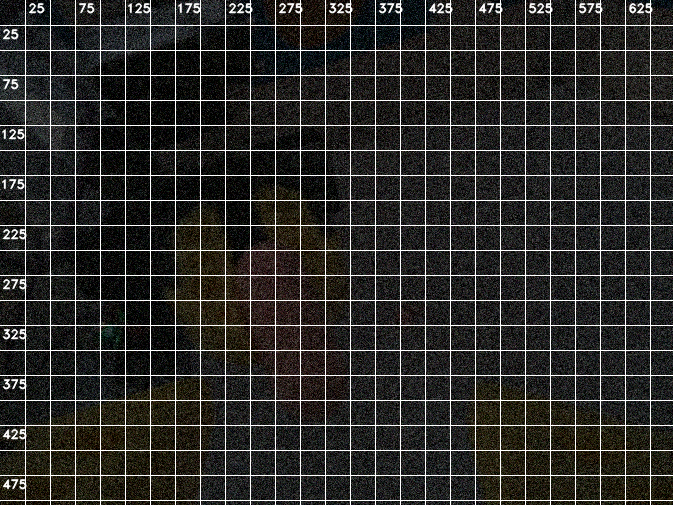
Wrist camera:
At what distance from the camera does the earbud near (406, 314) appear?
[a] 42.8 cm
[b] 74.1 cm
a

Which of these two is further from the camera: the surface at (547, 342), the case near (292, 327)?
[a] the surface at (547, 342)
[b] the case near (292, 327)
a

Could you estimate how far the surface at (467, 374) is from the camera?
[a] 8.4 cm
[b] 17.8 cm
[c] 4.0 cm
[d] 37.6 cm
d

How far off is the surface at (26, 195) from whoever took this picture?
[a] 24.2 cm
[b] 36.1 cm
b

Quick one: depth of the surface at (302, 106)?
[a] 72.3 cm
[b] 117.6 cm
a

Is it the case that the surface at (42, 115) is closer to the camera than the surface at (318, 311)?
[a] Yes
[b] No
b

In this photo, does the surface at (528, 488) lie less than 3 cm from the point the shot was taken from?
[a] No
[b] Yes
a

